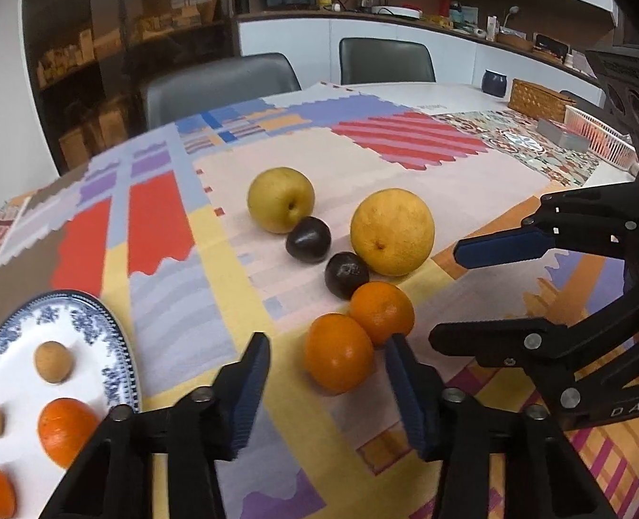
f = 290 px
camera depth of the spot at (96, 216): 253 mm
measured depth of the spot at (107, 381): 117 mm
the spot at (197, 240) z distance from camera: 211 mm
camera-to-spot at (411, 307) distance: 140 mm
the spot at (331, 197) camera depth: 245 mm
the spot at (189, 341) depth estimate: 148 mm
